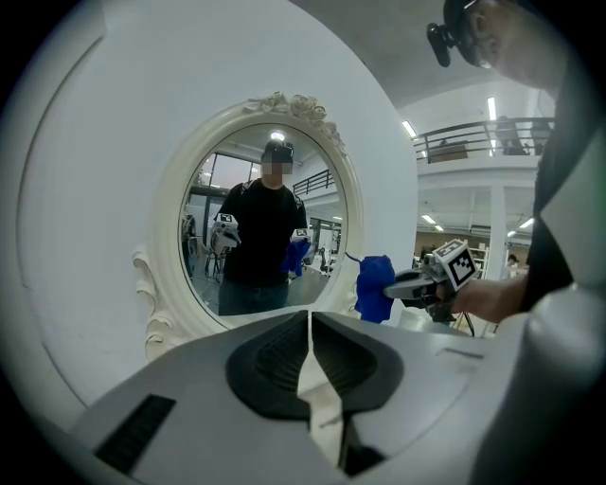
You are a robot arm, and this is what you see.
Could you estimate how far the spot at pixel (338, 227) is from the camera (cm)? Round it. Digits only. 48
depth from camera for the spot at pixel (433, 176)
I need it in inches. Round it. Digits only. 79
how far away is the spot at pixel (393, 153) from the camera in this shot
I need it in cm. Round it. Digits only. 63
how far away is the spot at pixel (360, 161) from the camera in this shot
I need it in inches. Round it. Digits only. 18
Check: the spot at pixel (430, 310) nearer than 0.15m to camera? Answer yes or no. no
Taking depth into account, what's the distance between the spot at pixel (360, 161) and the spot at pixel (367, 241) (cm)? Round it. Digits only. 30
